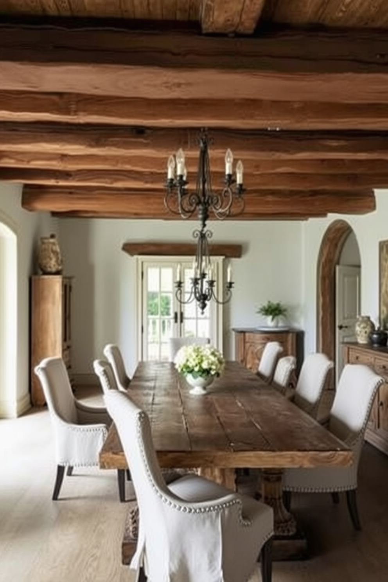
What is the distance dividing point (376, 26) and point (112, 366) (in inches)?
126

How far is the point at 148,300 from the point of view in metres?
8.47

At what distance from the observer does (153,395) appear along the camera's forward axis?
3.73 m

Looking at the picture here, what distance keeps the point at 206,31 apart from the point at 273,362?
307cm

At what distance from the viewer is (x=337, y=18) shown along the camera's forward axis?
8.36 feet

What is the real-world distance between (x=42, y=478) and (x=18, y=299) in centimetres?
261

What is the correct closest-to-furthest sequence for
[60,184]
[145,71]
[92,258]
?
[145,71]
[60,184]
[92,258]

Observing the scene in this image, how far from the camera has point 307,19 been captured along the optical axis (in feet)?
8.40

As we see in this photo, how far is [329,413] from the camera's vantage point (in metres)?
3.63

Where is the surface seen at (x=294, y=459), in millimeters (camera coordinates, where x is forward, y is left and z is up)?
(2451, -438, -732)

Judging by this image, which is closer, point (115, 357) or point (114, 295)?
point (115, 357)

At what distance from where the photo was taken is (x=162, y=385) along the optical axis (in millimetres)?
4125

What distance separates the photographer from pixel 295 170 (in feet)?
16.5

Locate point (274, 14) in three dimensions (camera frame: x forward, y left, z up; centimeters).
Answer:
(253, -36, 124)

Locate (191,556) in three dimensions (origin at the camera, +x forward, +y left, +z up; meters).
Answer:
(2.21, 0.01, -1.04)

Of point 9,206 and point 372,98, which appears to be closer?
point 372,98

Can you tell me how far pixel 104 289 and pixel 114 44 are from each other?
6.05 metres

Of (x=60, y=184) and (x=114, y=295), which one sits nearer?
(x=60, y=184)

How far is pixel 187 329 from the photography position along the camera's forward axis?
28.0 ft

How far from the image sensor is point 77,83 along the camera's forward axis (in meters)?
2.80

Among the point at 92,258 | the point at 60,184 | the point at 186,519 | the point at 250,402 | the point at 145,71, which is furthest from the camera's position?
the point at 92,258

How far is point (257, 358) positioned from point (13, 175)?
13.8 feet

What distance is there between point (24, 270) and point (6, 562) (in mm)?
4163
